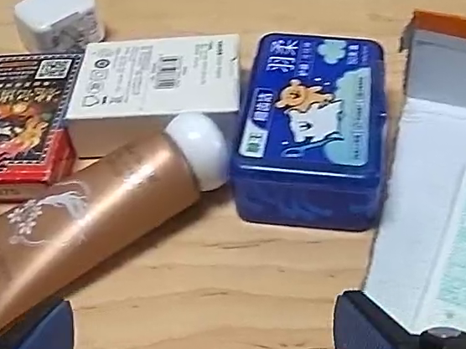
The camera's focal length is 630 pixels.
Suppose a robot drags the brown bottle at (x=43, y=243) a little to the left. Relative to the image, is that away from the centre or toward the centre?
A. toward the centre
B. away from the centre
B
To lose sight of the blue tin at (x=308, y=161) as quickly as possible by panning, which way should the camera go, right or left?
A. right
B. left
B
